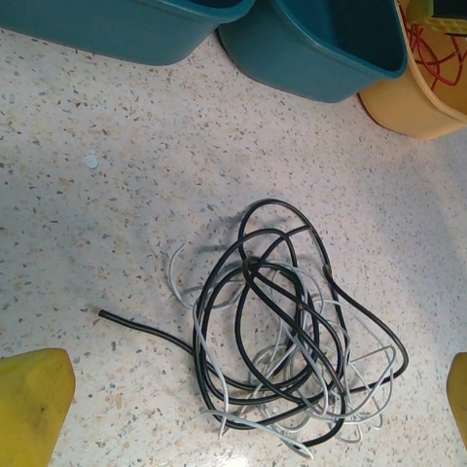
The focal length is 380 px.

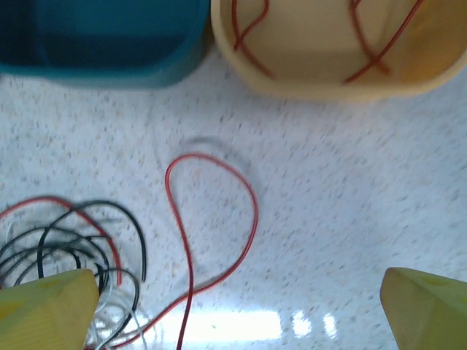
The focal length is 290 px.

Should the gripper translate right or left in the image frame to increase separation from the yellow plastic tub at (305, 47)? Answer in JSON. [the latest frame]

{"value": "left"}

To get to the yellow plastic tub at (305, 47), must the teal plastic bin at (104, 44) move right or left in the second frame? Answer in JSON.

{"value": "right"}

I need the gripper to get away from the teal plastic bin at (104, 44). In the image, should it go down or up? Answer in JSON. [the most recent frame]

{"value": "down"}

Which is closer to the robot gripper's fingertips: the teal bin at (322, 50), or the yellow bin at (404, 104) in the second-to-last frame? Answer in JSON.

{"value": "teal bin"}

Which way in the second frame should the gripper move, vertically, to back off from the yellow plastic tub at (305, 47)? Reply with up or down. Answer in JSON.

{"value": "down"}

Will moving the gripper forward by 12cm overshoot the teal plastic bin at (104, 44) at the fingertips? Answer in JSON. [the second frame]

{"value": false}

